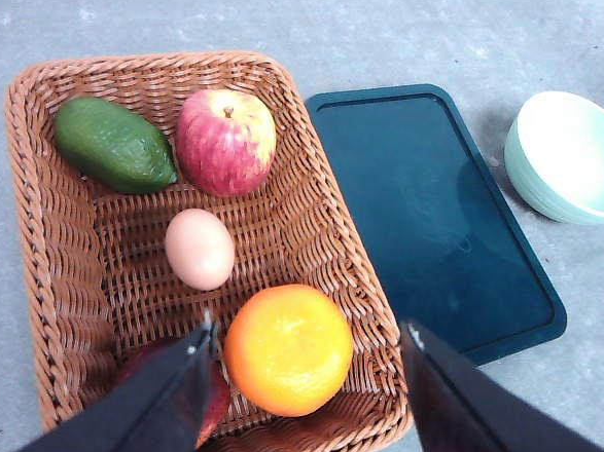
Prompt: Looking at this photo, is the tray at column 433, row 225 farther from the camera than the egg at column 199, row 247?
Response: yes

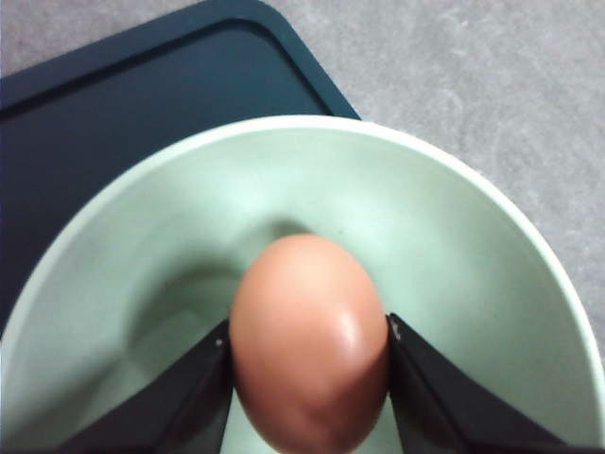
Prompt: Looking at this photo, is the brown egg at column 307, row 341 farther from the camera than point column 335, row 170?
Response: no

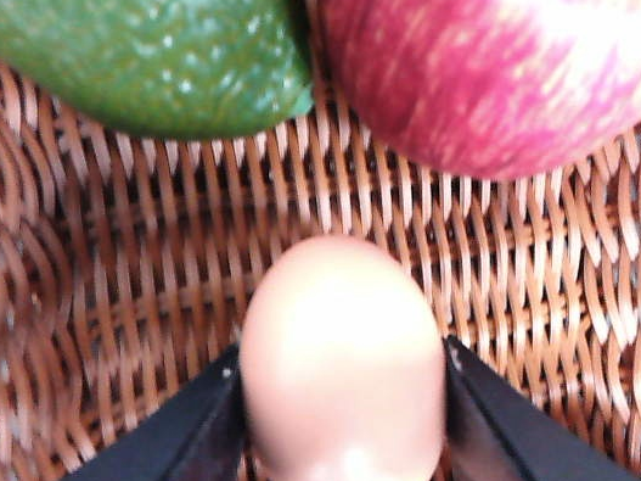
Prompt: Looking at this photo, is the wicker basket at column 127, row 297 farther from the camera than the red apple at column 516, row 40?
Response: yes

